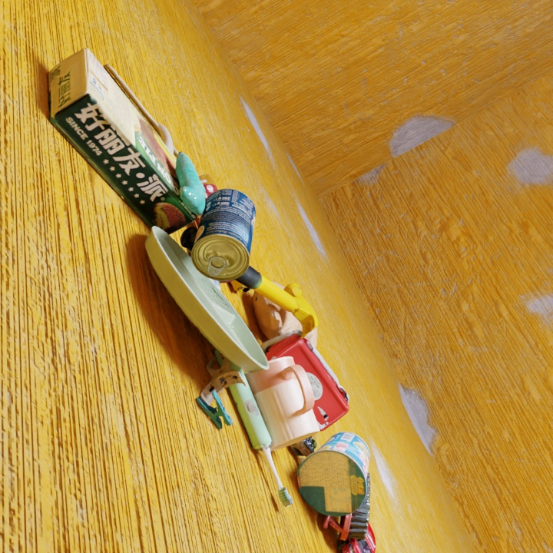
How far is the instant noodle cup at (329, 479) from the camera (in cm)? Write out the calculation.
Edges: (338, 432), (337, 516)
Physical span ≈ 12.1 cm
Span in pixels = √((338 - 337)² + (516 - 432)²) = 84 px
Focal length ≈ 700 px
Distance from the camera = focal length · physical span / span in pixels = 700 · 12.1 / 84 = 100.8 cm
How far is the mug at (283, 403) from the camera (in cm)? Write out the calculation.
Edges: (271, 358), (299, 441)
Physical span ≈ 11.6 cm
Span in pixels = √((299 - 271)² + (441 - 358)²) = 88 px
Distance from the camera = focal length · physical span / span in pixels = 700 · 11.6 / 88 = 92.3 cm
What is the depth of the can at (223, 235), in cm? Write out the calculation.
Edges: (240, 191), (214, 279)
Physical span ≈ 12.2 cm
Span in pixels = √((240 - 214)² + (279 - 191)²) = 92 px
Distance from the camera = focal length · physical span / span in pixels = 700 · 12.2 / 92 = 92.8 cm
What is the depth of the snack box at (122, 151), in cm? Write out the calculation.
Edges: (53, 68), (194, 221)
Physical span ≈ 26.8 cm
Span in pixels = √((194 - 53)² + (221 - 68)²) = 208 px
Distance from the camera = focal length · physical span / span in pixels = 700 · 26.8 / 208 = 90.2 cm
